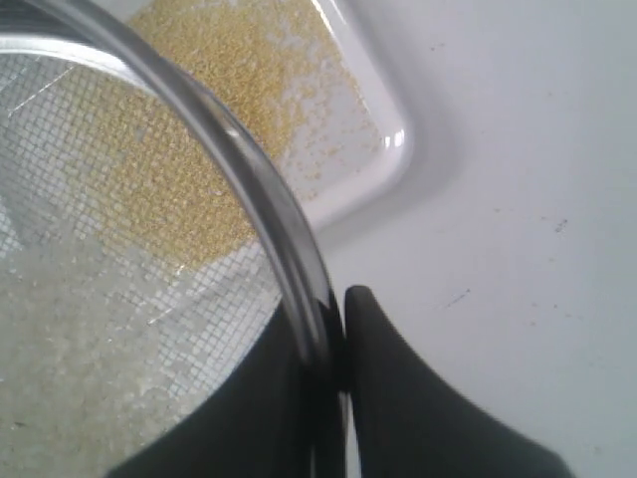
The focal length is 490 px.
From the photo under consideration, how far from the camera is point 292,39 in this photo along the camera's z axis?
0.30 metres

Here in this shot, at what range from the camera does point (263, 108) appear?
1.007 feet

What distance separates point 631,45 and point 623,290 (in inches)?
4.94

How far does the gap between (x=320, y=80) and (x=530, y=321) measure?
0.18 m

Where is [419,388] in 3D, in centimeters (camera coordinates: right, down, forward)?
(1.7, 2.8, 8.2)

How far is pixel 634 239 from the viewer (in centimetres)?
24.9

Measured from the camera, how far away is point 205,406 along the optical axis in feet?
0.25

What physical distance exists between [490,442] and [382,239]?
0.22 metres

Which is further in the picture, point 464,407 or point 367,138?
point 367,138

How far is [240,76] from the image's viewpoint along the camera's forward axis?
312mm

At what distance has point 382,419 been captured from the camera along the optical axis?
74 mm

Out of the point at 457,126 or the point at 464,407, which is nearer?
the point at 464,407

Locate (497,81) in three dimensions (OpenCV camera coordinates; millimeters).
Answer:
(99, -75, 272)

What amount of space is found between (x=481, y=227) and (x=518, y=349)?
0.07 m

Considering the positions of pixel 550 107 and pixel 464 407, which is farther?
pixel 550 107

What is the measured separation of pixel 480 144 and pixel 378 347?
20.4 centimetres

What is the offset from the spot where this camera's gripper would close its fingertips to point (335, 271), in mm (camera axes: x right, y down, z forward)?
(10, -2, 170)

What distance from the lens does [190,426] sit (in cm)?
7.0

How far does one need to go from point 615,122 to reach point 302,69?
0.17 meters

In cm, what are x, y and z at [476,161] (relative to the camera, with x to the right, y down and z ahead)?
(8.8, -3.1, 27.2)

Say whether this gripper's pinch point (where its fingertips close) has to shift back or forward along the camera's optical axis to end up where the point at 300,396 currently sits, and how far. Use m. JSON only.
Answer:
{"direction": "back", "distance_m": 0.032}

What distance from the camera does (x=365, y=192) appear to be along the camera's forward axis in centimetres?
28.6

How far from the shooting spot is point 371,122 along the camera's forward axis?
0.29m

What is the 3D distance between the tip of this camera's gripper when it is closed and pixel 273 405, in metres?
0.05

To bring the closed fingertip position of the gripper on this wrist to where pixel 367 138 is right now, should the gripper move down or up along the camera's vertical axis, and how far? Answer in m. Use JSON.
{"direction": "up", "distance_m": 0.080}
